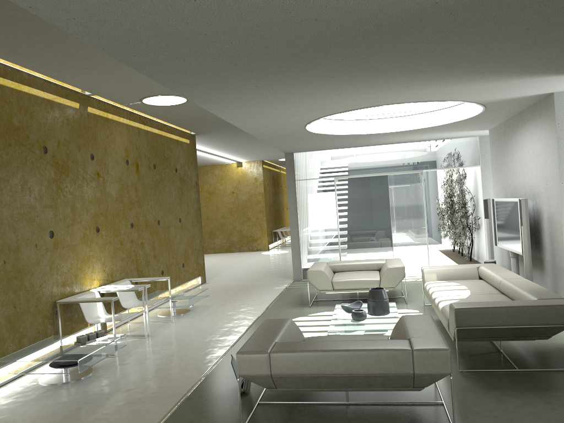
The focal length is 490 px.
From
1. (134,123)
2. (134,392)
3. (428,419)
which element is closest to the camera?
(428,419)

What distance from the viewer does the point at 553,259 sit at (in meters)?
6.10

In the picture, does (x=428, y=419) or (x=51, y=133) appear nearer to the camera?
(x=428, y=419)

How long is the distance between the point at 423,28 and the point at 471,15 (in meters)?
0.31

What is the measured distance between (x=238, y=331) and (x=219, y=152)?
29.1ft

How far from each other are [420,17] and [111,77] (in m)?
4.17

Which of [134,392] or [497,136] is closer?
[134,392]

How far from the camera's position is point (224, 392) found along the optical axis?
4.28 metres

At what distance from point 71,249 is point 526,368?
5.22 meters

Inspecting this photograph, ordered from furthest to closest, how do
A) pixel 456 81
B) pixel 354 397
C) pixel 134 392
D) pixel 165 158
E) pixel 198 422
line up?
pixel 165 158, pixel 456 81, pixel 134 392, pixel 354 397, pixel 198 422

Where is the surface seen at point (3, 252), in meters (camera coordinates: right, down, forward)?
(-2.85, 0.42, 4.99)

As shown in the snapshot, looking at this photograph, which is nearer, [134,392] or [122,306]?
[134,392]

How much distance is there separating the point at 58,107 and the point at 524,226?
601 centimetres

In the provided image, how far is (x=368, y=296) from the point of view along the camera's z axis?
19.4 feet

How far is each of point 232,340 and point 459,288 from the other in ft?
9.36

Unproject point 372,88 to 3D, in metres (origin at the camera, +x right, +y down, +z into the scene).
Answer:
(0.91, -1.23, 4.90)

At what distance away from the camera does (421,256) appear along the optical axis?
388 inches

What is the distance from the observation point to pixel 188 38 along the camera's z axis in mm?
3109

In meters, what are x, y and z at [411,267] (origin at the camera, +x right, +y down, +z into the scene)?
(2.62, 1.13, 9.90)

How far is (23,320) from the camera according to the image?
5.21 metres

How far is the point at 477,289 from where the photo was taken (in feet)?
19.2

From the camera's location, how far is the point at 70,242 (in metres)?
6.11

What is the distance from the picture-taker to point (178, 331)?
661 centimetres
